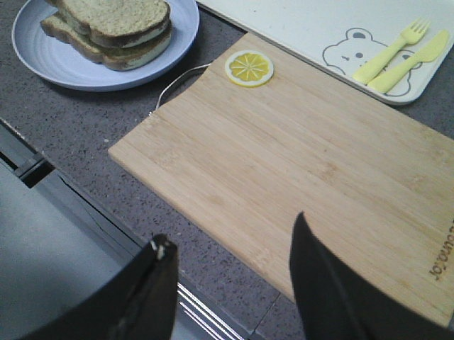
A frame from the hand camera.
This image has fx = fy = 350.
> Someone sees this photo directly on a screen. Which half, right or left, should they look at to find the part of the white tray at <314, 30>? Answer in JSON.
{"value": "right"}
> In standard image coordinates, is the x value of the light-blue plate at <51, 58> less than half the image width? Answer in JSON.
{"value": "yes"}
